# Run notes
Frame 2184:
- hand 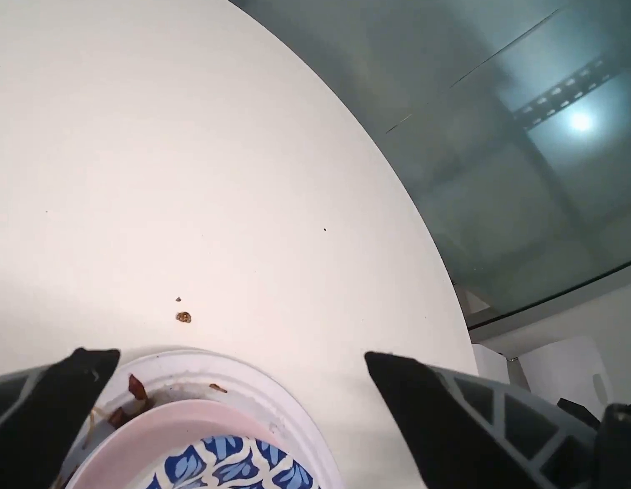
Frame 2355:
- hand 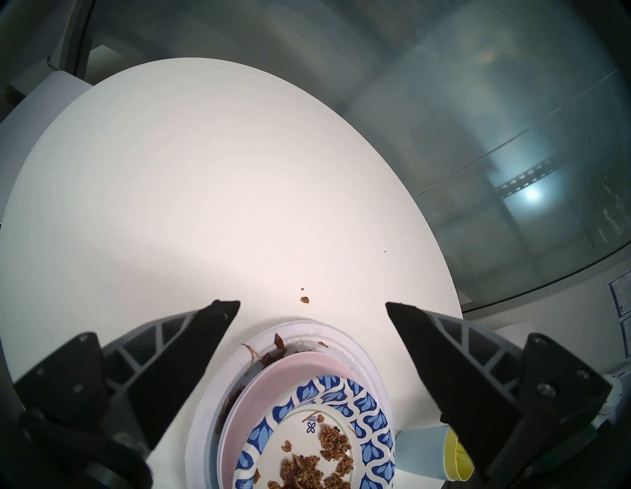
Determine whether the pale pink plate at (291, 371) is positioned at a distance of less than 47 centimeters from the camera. Yes.
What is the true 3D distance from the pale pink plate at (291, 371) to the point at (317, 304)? 11.4 centimeters.
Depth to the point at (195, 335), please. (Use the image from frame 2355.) 7.7 centimeters.
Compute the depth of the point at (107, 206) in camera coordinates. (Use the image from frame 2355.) 19.9 centimeters.
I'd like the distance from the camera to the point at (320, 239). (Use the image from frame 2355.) 37.7 centimeters.
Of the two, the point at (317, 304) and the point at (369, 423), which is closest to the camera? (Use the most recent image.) The point at (369, 423).
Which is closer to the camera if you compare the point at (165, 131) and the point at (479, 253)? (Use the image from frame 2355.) The point at (165, 131).
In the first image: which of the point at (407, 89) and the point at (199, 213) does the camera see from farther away The point at (407, 89).
